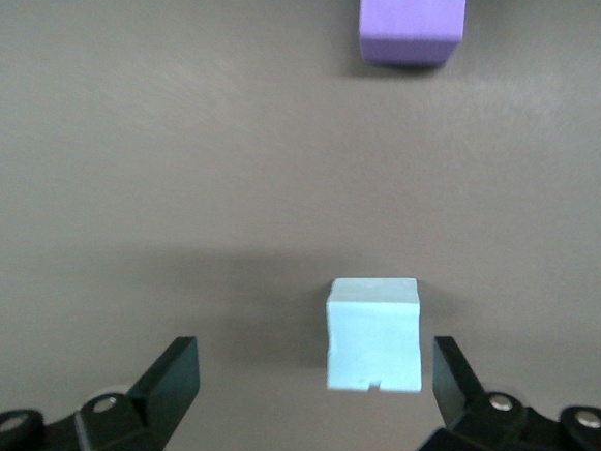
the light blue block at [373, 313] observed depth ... 10 inches
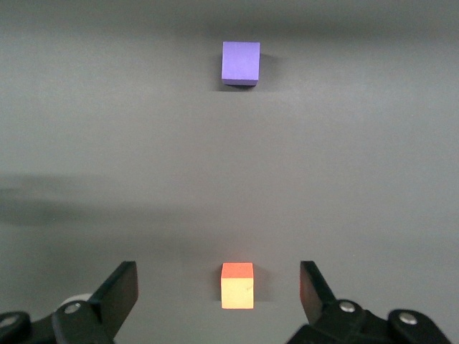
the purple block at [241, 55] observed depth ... 18 inches
